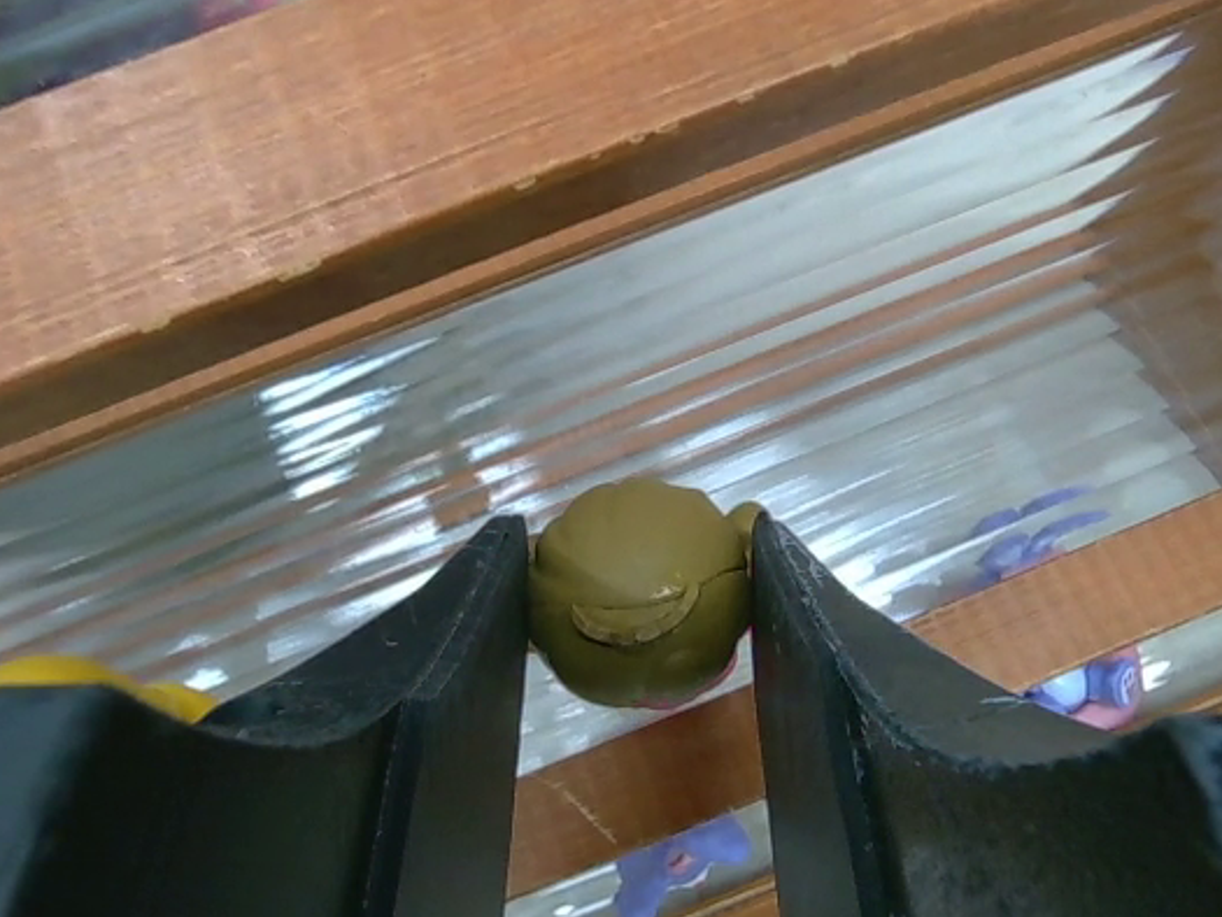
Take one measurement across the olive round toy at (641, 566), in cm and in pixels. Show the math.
Physical span ≈ 3.4 cm
Opposite edges: (632, 705), (648, 477)
Span in the image = √((648 - 632)² + (705 - 477)²) = 229 px
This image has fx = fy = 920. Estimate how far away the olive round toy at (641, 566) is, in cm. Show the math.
Distance = focal length · physical span / span in the image = 920 · 3.4 / 229 = 13.7 cm
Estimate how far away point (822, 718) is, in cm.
8.0
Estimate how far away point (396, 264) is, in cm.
6.3
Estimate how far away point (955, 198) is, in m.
0.345
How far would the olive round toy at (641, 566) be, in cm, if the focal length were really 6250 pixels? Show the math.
Distance = focal length · physical span / span in the image = 6250 · 3.4 / 229 = 92.8 cm
